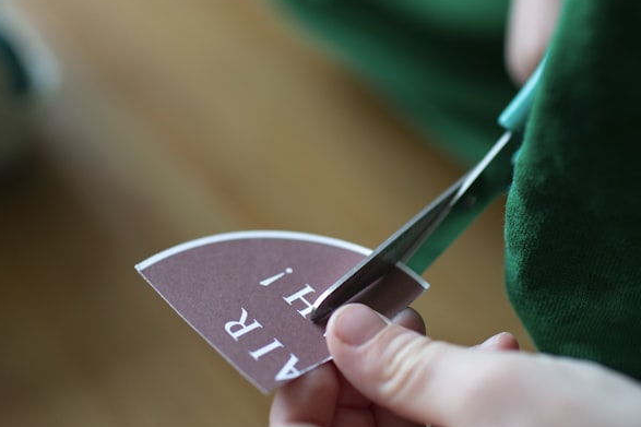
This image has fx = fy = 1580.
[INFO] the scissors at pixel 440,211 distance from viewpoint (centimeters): 45.1
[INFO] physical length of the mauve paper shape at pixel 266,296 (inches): 2.9
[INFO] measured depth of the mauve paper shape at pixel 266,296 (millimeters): 430
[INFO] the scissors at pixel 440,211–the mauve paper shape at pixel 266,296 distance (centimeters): 5.8
